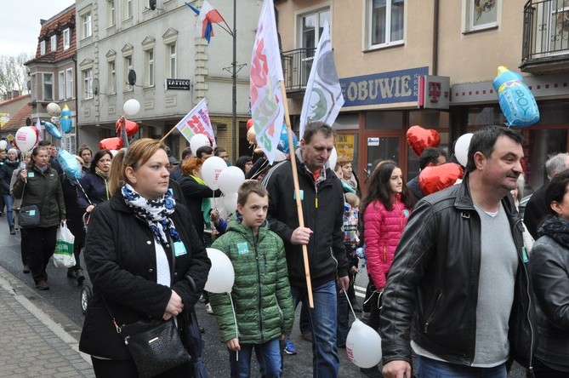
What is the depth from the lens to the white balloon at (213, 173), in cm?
641.0
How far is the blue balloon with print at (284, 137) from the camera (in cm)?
764.1
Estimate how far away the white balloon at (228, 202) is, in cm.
598.8
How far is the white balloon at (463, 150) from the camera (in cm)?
604.7
